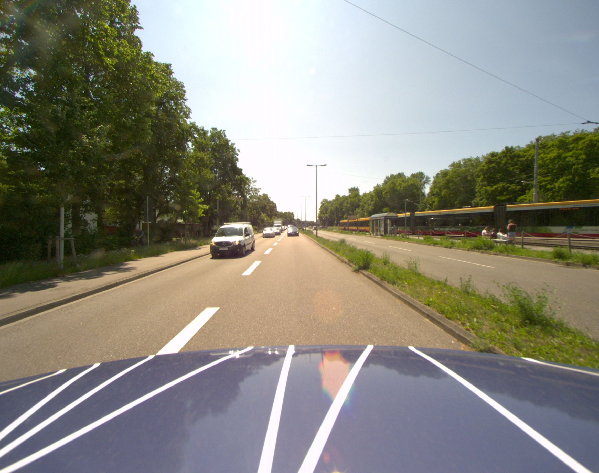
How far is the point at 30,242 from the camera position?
10.3 metres

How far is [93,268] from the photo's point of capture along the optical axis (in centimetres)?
868

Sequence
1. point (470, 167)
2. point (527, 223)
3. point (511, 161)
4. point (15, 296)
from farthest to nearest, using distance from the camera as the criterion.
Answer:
point (470, 167) > point (511, 161) > point (527, 223) > point (15, 296)

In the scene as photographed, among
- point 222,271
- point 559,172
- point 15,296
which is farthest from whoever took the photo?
point 559,172

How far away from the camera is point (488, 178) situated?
150 ft

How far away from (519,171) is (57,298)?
200 feet

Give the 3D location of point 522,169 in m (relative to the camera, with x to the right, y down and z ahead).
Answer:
(38.83, -11.81, 41.74)

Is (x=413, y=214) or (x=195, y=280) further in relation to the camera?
(x=413, y=214)

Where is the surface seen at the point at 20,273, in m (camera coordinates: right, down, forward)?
(-8.39, 1.11, 6.73)

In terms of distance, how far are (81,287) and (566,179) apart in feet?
167

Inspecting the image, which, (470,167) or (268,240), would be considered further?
(470,167)

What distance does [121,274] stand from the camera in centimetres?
817

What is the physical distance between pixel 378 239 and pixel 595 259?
1930 cm

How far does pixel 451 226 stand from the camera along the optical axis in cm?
2855

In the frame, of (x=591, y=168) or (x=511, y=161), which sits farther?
(x=511, y=161)

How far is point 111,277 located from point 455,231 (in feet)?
106

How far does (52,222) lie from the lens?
11.3 m

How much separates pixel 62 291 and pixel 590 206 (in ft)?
105

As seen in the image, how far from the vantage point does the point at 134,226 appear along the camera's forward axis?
18.6 m

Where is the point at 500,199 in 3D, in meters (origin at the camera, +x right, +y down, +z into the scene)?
(40.60, -7.51, 48.51)

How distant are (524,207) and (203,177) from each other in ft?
104

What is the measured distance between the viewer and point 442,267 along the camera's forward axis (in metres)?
9.27

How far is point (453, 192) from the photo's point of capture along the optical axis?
250 feet
